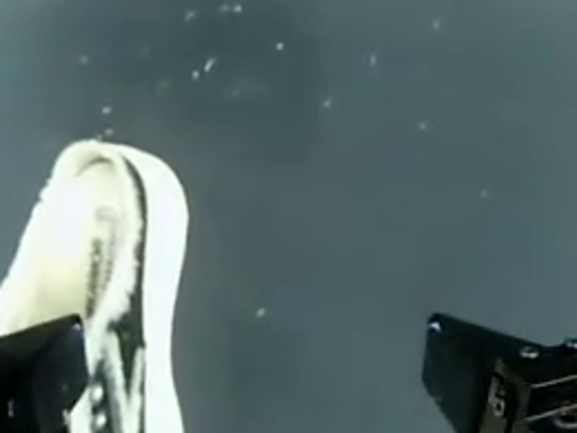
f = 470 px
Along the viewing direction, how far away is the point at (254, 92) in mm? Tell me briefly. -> Roughly 257 millimeters from the viewpoint.
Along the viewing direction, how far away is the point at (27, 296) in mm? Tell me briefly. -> Roughly 220 millimeters from the viewpoint.
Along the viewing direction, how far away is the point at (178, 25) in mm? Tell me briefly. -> Roughly 268 millimeters from the viewpoint.
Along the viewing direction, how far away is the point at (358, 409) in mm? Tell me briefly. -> Roughly 246 millimeters from the viewpoint.
